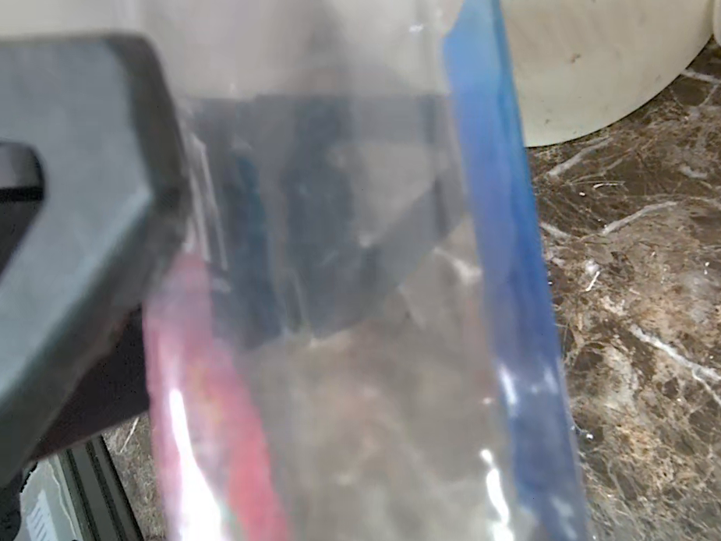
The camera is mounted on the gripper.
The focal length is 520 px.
Tell me the distance from the viewpoint to the surface at (56, 524). Use cm.
55.9 centimeters.
Say the depth of the surface at (644, 395). Use cm.
25.7 centimeters.
what depth is the surface at (588, 160) at
Use cm.
31.1 centimeters.
Where along the depth axis is the surface at (665, 433), counting from the camera? Use cm.
24.7 centimeters.
In three-dimensional space, how far apart are the surface at (531, 16) and the surface at (713, 163)? Use cm.
13.1 centimeters.
what is distance between the surface at (665, 433) and the surface at (644, 395)
Use cm.
1.9 centimeters.
